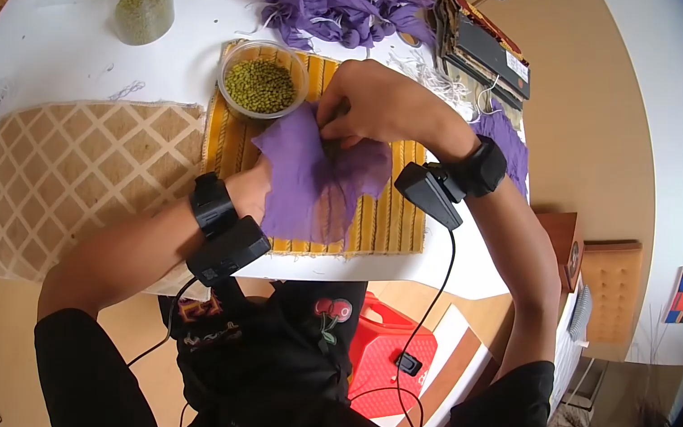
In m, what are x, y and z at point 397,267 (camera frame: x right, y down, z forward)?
(0.076, 0.073, 0.364)

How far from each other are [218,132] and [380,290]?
3.582 feet

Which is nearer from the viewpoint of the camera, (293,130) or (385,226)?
(293,130)

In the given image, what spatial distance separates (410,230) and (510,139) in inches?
13.63

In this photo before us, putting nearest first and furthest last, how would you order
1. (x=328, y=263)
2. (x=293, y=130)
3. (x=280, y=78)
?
(x=293, y=130) < (x=280, y=78) < (x=328, y=263)

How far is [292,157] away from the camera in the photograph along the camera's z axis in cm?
24.3

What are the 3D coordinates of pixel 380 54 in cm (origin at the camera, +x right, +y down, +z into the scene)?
(6.5, -24.3, 37.3)

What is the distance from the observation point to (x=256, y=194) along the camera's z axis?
0.770 feet

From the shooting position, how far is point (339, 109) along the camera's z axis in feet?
0.854

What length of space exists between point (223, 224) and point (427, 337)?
2.413ft

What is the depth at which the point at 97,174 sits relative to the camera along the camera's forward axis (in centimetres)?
20.4

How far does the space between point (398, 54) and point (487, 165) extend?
30.4 cm

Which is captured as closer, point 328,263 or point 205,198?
point 205,198

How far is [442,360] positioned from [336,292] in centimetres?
125.7

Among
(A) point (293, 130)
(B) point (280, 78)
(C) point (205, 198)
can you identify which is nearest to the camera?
(C) point (205, 198)

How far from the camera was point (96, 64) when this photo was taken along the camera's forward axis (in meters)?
0.192

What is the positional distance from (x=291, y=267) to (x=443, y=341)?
1408mm

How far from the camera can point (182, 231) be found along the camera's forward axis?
0.208 m

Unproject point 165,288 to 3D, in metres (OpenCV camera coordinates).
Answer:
(-0.193, 0.087, 0.253)

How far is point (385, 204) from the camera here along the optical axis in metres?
0.358

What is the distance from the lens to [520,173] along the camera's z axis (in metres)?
0.510

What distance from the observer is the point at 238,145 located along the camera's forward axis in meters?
0.276
